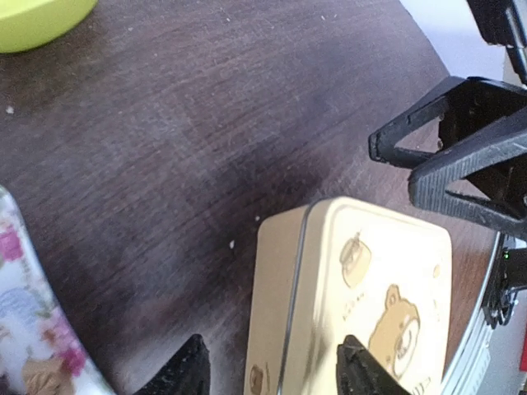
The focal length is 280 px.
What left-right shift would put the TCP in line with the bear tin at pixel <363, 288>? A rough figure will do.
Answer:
Best guess: 4 centimeters right.
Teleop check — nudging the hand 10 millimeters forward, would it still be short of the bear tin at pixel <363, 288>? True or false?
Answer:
true
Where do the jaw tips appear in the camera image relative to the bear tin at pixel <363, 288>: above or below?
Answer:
The jaw tips appear below the bear tin at pixel <363, 288> in the camera image.
